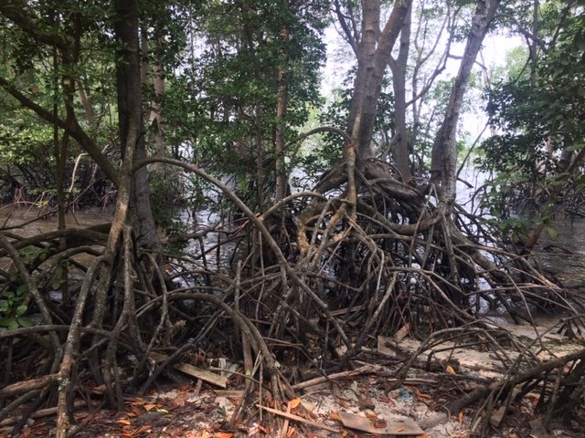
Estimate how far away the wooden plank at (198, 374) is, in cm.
273.7
